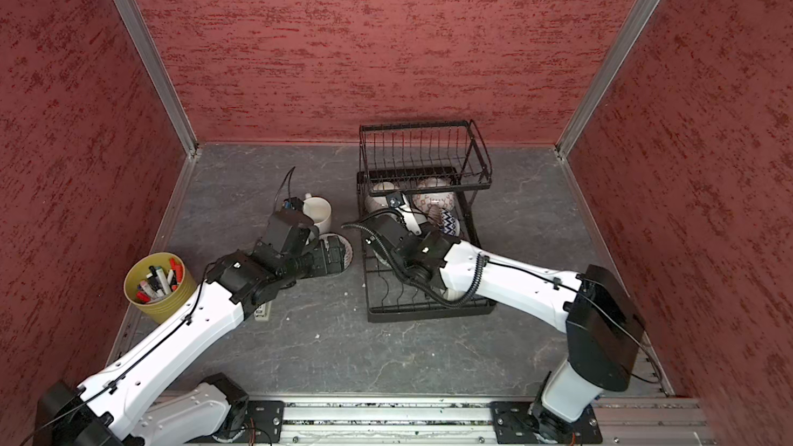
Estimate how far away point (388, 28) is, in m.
0.959
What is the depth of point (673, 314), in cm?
84.4
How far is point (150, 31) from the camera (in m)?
0.979
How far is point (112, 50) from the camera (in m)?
0.891
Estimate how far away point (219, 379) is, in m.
0.676
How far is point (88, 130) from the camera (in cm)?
82.0
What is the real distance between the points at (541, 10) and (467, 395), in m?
0.879
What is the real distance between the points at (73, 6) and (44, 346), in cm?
64.3
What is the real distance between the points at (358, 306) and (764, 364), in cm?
72.5
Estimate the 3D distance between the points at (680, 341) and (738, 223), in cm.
28.8
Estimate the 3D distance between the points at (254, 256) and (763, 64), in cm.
89.9
